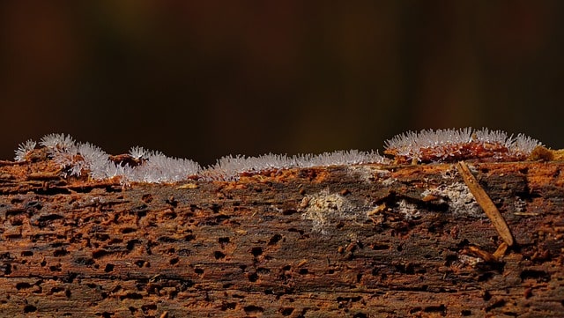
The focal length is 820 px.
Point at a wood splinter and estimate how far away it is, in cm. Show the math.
Location: (486, 203)
Edges: (458, 162), (512, 244)
Apparent span = sqrt((512 - 458)^2 + (244 - 162)^2) = 98 px
True span ≈ 1.4 cm
Depth = focal length * true span / apparent span = 820 * 1.4 / 98 = 11.7 cm
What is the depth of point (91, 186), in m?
0.126
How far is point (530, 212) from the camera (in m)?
0.112
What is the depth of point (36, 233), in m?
0.125
